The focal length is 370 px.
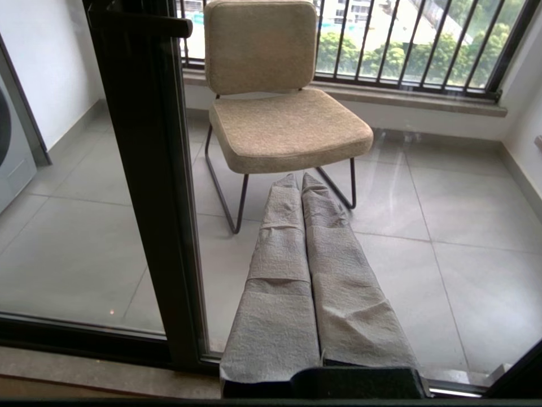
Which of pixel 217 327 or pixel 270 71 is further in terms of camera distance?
pixel 270 71

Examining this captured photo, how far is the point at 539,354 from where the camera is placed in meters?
0.80

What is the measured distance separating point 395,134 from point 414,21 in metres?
0.62

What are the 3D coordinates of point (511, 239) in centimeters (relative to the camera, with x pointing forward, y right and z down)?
(167.7, 111.2, 16.9)

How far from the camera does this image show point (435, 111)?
212.5cm

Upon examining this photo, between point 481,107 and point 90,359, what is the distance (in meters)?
2.25

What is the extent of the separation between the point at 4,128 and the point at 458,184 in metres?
2.17

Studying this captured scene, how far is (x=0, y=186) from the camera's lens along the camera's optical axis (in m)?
1.59

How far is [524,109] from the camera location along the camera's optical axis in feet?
6.65

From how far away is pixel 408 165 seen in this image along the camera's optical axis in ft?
6.72

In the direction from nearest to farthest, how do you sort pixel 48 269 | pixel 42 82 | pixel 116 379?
pixel 116 379
pixel 48 269
pixel 42 82

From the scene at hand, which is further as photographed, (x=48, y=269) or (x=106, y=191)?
(x=106, y=191)

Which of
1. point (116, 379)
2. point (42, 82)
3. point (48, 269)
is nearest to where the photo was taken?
point (116, 379)

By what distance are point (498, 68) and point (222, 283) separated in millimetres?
1914

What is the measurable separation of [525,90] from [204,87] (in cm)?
178.6

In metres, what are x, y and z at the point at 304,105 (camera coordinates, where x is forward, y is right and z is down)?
(1.741, 0.165, -0.451)

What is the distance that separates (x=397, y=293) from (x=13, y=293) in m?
1.47

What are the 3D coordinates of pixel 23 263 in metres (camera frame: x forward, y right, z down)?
(1.471, -0.992, 0.244)

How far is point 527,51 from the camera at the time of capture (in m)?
1.91

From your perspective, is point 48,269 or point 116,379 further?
point 48,269

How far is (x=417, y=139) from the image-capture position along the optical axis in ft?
7.30

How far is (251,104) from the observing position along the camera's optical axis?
5.677ft

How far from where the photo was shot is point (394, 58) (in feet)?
6.83
